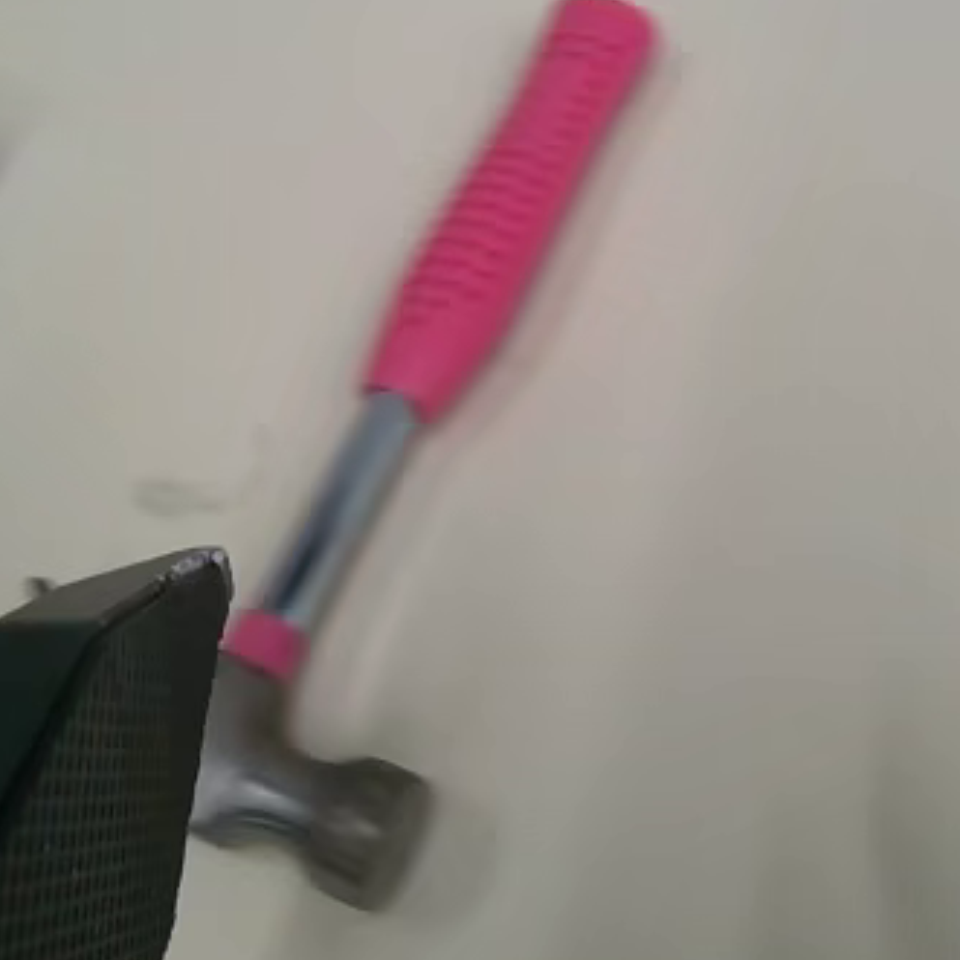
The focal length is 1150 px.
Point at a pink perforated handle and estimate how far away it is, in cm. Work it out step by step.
Pixel: (474, 268)
Opposite edges: (466, 178), (555, 227)
Size in the image = √((555 - 466)² + (227 - 178)²) = 102 px
Physical size ≈ 1.9 cm
Distance = focal length · physical size / size in the image = 1150 · 1.9 / 102 = 21.4 cm
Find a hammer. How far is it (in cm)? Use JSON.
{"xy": [352, 816], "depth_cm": 15.8}
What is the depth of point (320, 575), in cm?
18.3
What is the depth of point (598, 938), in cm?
15.2
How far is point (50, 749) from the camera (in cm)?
6.4
